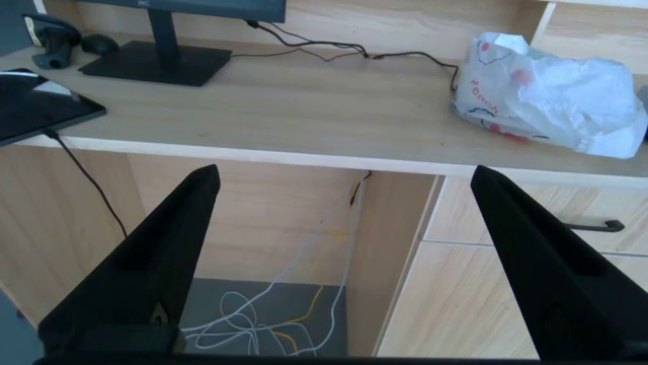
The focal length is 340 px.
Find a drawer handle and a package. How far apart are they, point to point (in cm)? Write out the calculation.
Drawer handle: at (613, 227), depth ≈ 51.5 cm
Package: at (543, 97), depth ≈ 40.8 cm
Offset across the image ≈ 24.1 cm
Depth offset = 51.5 - 40.8 = 10.7 cm
Distance = √(offset across the image² + depth offset²) = √(24.1² + 10.7²) = 26.4 cm
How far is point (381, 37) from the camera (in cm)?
80.0
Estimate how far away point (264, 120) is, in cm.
50.4
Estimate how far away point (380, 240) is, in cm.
79.5
